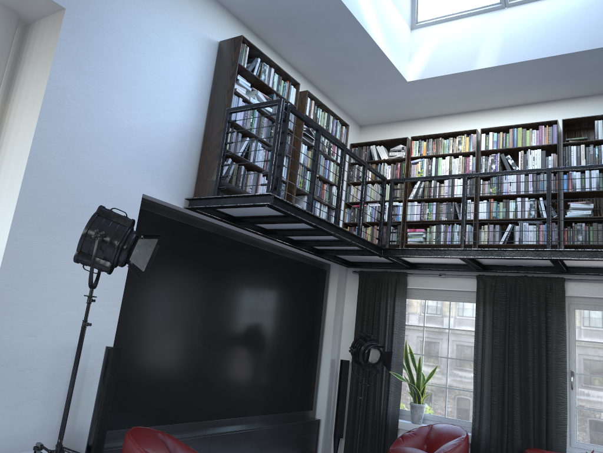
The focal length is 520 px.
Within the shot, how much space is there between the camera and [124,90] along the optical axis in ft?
13.7

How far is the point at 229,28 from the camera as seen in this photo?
5.27m

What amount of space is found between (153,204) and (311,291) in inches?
108

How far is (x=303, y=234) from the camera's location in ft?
17.3

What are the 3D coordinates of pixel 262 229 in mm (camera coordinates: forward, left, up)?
(5530, 409, -256)

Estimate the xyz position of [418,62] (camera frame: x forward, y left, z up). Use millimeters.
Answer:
(6234, -1404, 1702)

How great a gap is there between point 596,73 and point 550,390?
11.1ft

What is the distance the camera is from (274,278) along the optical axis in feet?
19.5

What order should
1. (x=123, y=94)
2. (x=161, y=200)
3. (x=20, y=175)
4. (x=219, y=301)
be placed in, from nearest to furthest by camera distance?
(x=20, y=175) → (x=123, y=94) → (x=161, y=200) → (x=219, y=301)

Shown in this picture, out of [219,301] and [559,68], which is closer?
[219,301]

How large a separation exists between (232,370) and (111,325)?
169cm

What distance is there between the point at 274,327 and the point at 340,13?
3.43 m

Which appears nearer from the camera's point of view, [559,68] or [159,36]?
[159,36]

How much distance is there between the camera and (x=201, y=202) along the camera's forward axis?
459cm

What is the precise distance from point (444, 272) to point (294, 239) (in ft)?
6.47

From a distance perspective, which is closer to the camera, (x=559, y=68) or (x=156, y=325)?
(x=156, y=325)

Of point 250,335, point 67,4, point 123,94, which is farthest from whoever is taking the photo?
point 250,335

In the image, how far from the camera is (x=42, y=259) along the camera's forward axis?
354cm

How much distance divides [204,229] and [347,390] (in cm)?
301

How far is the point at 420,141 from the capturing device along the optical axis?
683 cm

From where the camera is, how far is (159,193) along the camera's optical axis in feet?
14.5

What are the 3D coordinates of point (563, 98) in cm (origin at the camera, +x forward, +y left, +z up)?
(622, -313, 127)

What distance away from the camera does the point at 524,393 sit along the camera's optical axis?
5560 mm
